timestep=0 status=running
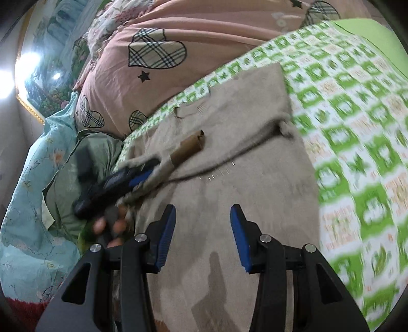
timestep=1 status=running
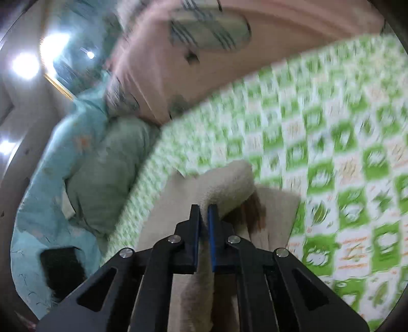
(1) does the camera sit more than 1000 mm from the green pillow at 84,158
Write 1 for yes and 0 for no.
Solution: 0
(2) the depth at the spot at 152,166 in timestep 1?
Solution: 551 mm.
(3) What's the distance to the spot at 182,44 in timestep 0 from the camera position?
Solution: It's 360 mm away.
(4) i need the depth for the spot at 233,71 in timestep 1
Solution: 349 mm.
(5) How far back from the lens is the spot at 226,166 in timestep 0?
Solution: It's roughly 240 mm from the lens.
